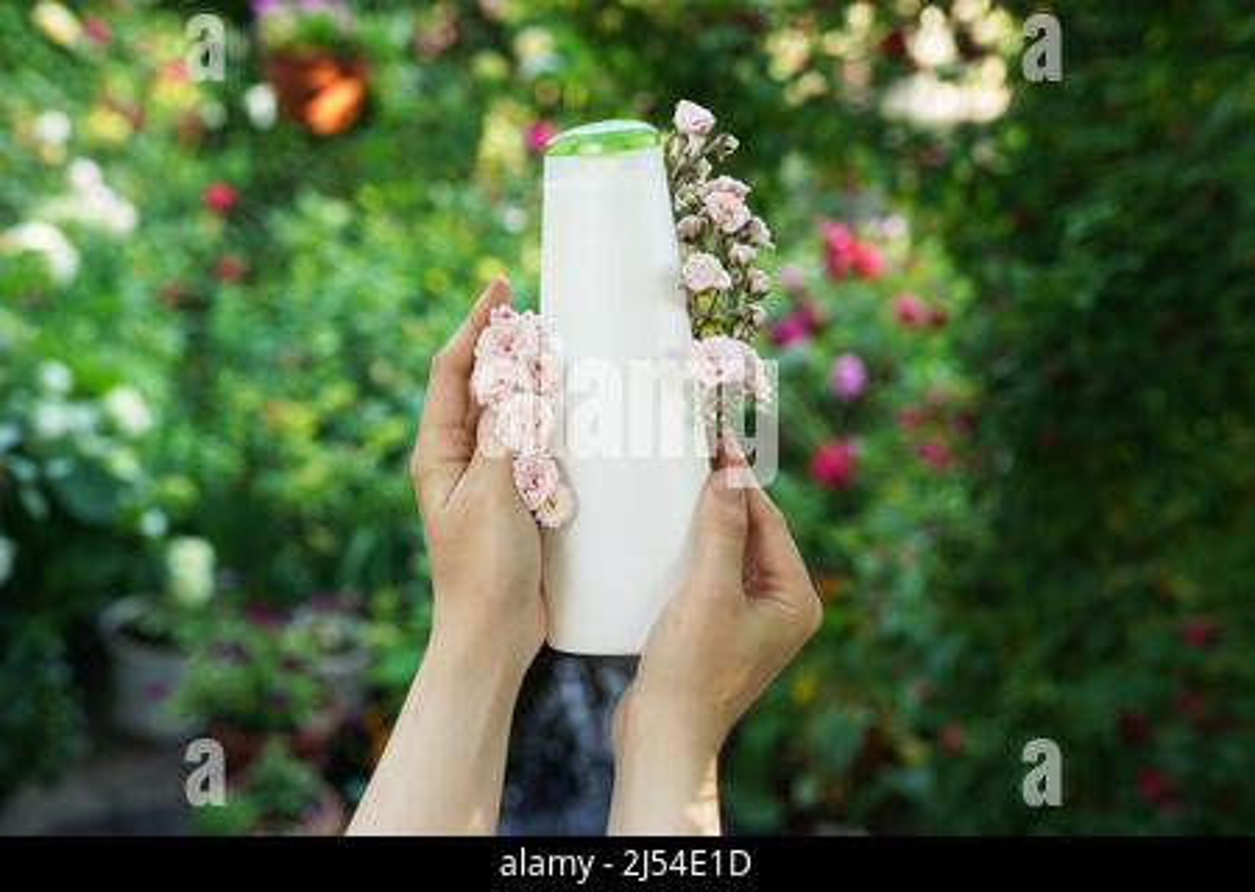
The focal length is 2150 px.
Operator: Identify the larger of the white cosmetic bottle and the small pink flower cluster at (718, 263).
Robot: The white cosmetic bottle.
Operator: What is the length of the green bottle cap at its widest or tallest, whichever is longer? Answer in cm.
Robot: 4.5 centimeters.
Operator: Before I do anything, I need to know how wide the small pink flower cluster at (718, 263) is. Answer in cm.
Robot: 3.8 centimeters.
